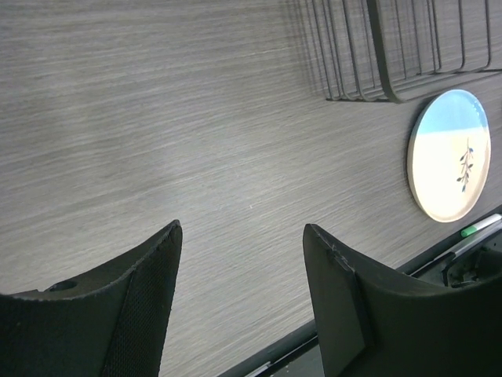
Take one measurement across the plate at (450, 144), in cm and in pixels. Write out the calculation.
Actual size ≈ 20.6 cm
Edge pixels: (449, 91), (449, 221)
Size in pixels = 221 - 91 = 130 px
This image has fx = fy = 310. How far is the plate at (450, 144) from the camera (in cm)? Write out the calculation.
Distance = focal length × actual size / size in pixels = 310 × 20.6 / 130 = 49.1 cm
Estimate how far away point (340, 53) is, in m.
0.37
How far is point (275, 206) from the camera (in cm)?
35.4
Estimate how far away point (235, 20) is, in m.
0.31
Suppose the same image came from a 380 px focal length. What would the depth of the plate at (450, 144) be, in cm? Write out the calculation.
Distance = focal length × actual size / size in pixels = 380 × 20.6 / 130 = 60.2 cm
